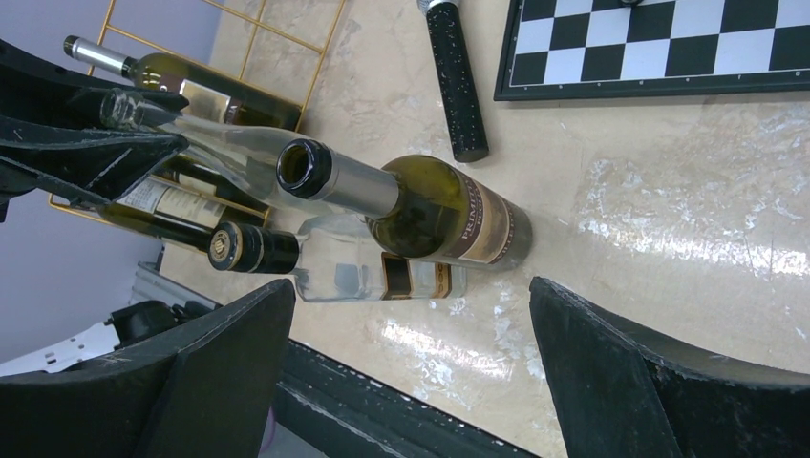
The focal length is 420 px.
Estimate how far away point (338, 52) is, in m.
0.607
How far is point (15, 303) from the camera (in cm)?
66.7
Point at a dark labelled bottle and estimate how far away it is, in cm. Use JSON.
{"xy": [226, 102], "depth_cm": 54.8}
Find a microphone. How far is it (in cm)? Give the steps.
Pixel: (459, 104)
Edge pixels: (439, 82), (471, 74)
Size in the image = sqrt((471 - 439)**2 + (82 - 74)**2) = 33 px
Physical size ~ 3.7 cm
Depth = focal length * physical size / size in the image = 420 * 3.7 / 33 = 47.1 cm
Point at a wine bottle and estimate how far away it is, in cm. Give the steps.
Pixel: (439, 219)
Edge pixels: (397, 254), (411, 156)
Size in the image = sqrt((411 - 397)**2 + (254 - 156)**2) = 99 px
Physical size ~ 6.6 cm
Depth = focal length * physical size / size in the image = 420 * 6.6 / 99 = 28.0 cm
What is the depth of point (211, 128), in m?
0.320
